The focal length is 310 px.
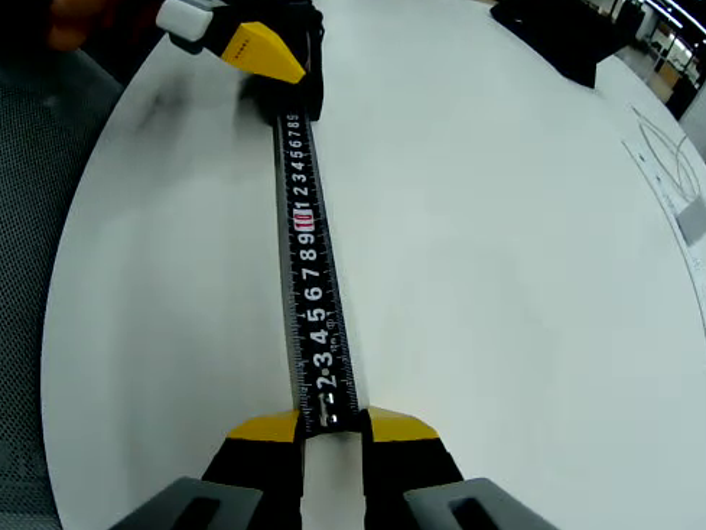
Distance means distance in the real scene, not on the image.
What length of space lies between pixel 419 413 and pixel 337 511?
6.0 cm

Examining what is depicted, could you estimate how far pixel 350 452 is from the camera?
0.388ft

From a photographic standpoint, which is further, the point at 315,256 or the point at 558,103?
the point at 558,103

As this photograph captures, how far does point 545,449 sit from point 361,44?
376 millimetres

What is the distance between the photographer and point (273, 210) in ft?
0.552

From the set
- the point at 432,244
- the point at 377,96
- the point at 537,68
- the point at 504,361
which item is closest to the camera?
the point at 504,361

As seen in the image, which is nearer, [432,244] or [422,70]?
[432,244]

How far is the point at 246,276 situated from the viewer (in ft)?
0.494

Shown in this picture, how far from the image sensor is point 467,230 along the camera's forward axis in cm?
17.1

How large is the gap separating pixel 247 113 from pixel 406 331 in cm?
19.3

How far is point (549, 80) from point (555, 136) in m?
0.147

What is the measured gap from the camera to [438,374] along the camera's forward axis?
0.446 ft

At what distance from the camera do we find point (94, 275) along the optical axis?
0.143 metres

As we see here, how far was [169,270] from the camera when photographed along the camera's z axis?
14.9cm

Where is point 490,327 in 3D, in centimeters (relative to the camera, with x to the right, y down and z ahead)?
(7.2, 3.2, 14.7)

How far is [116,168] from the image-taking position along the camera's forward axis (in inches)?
7.14

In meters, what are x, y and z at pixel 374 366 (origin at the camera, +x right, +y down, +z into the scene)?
(0.011, 0.046, 0.136)
